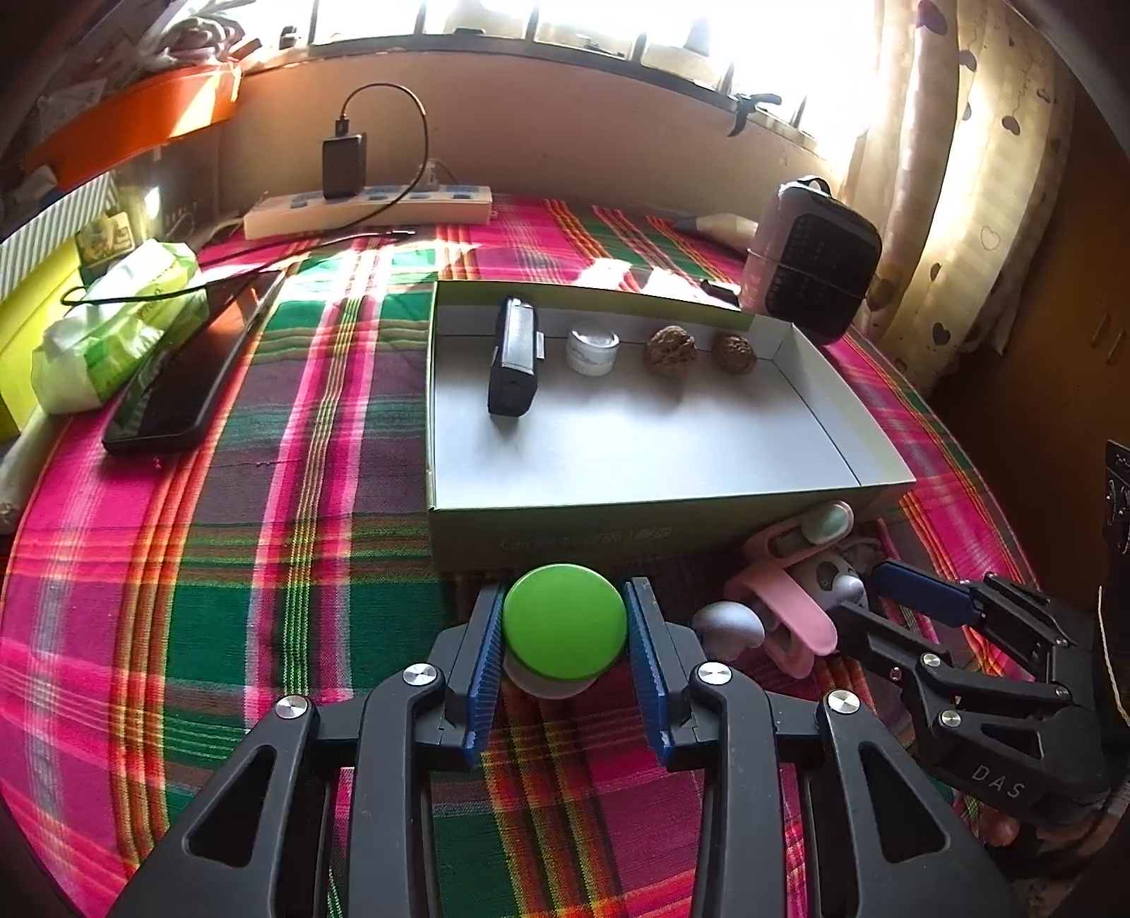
Suppose the picture is rotated 270 degrees clockwise. Is the power strip then in the top or bottom half?
Answer:
bottom
Making a two-panel strip of the green lid and the power strip arranged as they are in the photo, which panel goes on the right, the green lid or the power strip?
Answer:
the green lid
